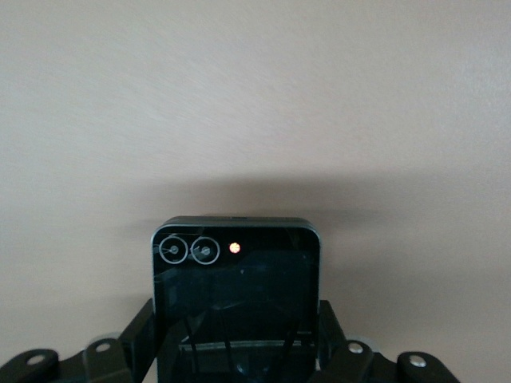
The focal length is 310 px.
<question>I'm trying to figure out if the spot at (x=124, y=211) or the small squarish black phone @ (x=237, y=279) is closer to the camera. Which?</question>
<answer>the small squarish black phone @ (x=237, y=279)</answer>
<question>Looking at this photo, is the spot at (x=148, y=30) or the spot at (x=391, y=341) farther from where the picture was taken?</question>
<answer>the spot at (x=391, y=341)</answer>
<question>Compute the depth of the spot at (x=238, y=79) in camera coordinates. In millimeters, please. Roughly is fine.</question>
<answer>160 mm</answer>
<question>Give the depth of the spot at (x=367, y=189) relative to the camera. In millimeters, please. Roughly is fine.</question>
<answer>169 mm</answer>
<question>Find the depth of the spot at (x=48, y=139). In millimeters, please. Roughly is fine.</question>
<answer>160 mm</answer>
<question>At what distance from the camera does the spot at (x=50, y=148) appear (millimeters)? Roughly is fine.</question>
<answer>160 mm</answer>
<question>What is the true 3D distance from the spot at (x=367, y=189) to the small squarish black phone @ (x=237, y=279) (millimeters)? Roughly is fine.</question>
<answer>88 mm</answer>
